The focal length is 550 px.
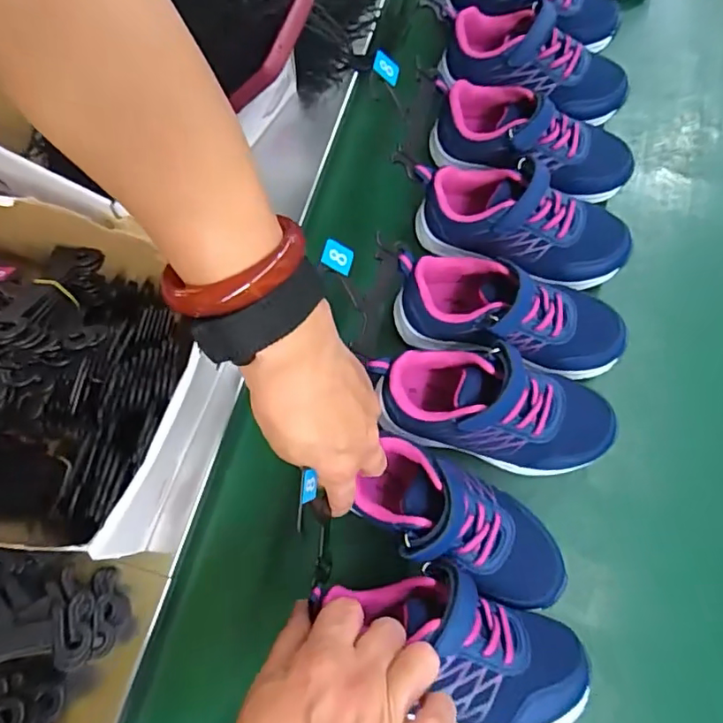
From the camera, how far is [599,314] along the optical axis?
41.8cm

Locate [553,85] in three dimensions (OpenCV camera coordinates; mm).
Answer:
(170, -244, 479)

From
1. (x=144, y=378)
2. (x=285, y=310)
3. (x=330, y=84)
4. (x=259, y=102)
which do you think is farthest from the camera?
(x=330, y=84)

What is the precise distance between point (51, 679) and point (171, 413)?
0.18 meters

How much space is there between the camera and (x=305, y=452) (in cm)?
29.3

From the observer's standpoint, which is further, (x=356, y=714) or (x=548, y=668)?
(x=548, y=668)

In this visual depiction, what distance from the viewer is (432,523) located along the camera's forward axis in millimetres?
341

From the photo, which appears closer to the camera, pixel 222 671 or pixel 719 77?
pixel 222 671

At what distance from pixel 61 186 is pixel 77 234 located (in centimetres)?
3.4

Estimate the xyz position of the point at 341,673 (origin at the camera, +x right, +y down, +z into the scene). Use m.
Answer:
(-0.010, 0.151, 0.271)

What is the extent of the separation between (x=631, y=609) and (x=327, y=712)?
0.839 feet

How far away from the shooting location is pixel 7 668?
0.34 metres

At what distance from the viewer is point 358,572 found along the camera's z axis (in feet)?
1.33

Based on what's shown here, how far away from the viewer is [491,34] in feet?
1.64

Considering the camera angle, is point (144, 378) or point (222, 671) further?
point (222, 671)

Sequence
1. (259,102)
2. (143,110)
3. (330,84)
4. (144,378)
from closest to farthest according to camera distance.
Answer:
(143,110) < (144,378) < (259,102) < (330,84)

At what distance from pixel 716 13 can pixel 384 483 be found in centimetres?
59.0

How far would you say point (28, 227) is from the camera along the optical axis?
385 millimetres

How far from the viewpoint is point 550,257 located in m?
0.43

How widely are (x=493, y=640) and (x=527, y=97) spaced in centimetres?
40.3

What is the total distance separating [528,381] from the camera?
0.38 metres

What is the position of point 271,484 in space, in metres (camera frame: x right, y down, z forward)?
(-0.067, 0.093, 0.417)

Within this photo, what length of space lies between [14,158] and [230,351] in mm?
267
